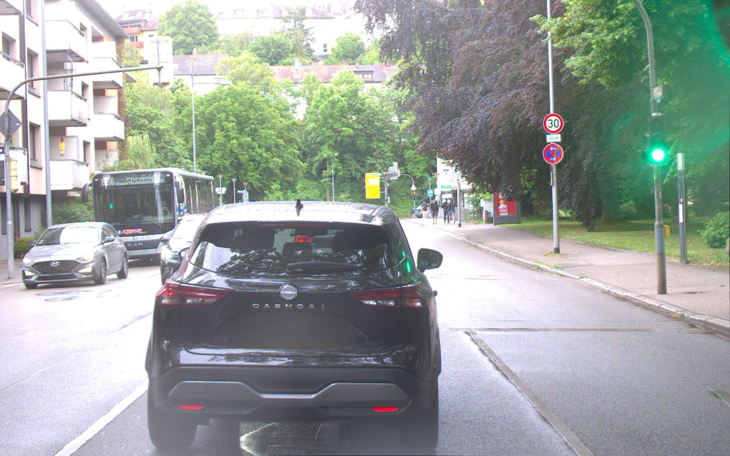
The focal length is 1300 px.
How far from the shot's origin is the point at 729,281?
82.1ft

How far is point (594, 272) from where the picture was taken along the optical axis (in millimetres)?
29225

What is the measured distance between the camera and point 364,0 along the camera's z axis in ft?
207

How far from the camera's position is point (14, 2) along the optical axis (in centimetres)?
4032

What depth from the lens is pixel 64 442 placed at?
8762 mm

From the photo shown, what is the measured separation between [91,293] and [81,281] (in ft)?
12.3

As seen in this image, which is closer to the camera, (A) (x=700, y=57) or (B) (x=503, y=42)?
(A) (x=700, y=57)

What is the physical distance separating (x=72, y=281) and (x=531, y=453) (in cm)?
2226

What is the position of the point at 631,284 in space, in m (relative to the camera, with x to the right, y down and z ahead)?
(5.25, 1.19, 25.47)

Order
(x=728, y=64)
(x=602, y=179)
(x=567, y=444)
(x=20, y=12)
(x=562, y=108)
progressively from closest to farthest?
(x=567, y=444)
(x=728, y=64)
(x=20, y=12)
(x=562, y=108)
(x=602, y=179)

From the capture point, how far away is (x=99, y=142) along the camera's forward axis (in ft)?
208

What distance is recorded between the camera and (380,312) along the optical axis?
24.6ft

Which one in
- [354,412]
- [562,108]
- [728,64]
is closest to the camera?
[354,412]

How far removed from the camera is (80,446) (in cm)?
847

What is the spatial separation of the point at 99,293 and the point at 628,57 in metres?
13.7

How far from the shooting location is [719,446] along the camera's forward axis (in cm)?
865

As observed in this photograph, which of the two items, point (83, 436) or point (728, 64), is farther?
point (728, 64)

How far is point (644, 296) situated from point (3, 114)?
26.6 metres

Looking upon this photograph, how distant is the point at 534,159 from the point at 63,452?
5966 cm

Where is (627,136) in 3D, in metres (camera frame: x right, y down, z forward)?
(10.43, -3.38, 51.36)

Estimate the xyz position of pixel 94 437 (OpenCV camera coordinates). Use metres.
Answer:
(-1.81, 1.44, 8.83)

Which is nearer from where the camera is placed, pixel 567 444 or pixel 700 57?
pixel 567 444

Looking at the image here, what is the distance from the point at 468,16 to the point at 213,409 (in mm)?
56656
